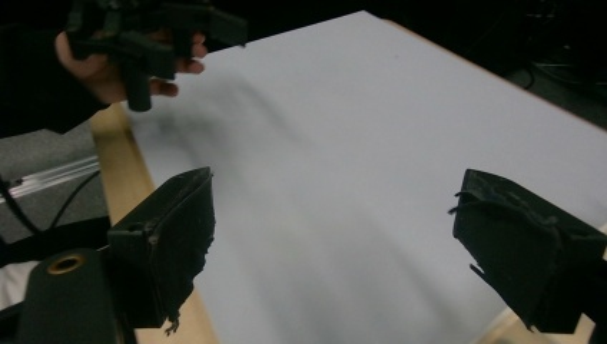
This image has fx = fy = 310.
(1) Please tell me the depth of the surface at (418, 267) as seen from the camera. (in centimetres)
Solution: I'd estimate 27.0 centimetres.
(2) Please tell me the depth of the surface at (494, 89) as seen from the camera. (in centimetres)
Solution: I'd estimate 45.0 centimetres.
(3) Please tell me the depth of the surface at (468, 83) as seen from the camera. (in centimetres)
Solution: I'd estimate 46.1 centimetres.
